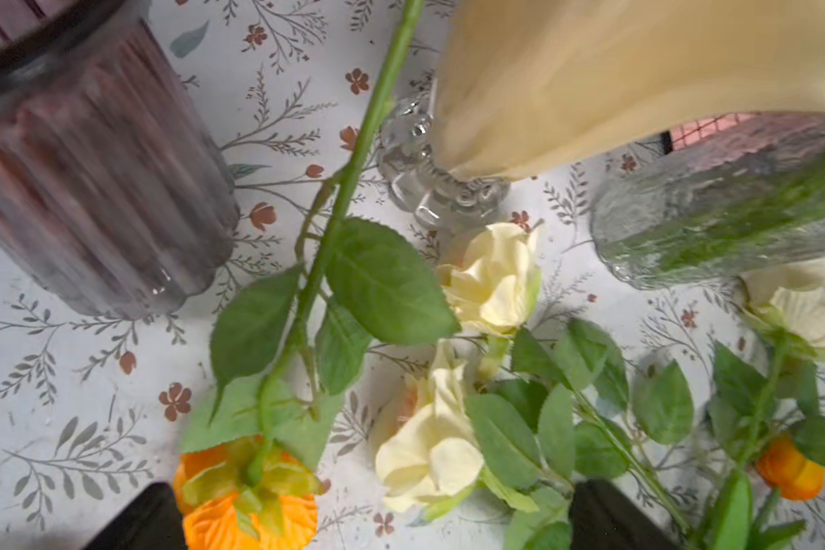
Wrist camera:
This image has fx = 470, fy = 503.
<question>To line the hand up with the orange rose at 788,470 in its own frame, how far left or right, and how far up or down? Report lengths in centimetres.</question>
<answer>right 26.0 centimetres, down 16.7 centimetres</answer>
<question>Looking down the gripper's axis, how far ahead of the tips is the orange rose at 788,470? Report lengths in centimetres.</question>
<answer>13.9 centimetres</answer>
